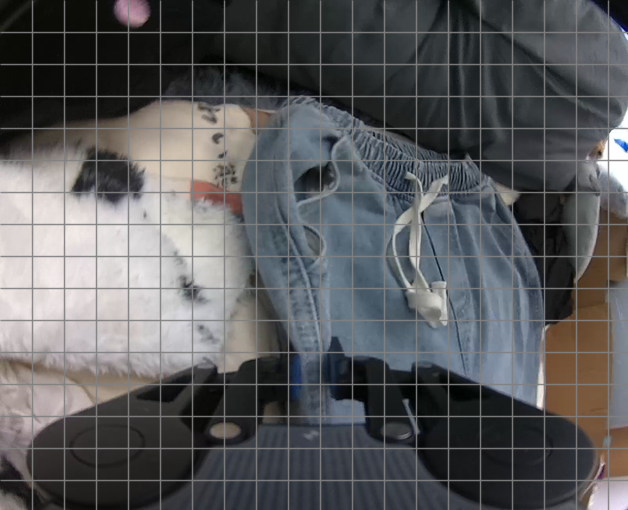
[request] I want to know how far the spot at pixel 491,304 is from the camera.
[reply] 326 mm.
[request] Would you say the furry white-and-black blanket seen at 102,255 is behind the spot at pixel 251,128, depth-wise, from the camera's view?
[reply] No.
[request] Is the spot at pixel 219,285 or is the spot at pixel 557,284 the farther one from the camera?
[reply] The spot at pixel 557,284.
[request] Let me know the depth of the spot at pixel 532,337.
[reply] 390 mm.
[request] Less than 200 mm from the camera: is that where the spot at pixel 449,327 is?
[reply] No.
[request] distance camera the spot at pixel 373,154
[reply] 228 mm.
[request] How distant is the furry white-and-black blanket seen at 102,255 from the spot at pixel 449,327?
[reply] 298 mm.
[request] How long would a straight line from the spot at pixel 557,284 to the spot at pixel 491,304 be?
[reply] 218 mm.
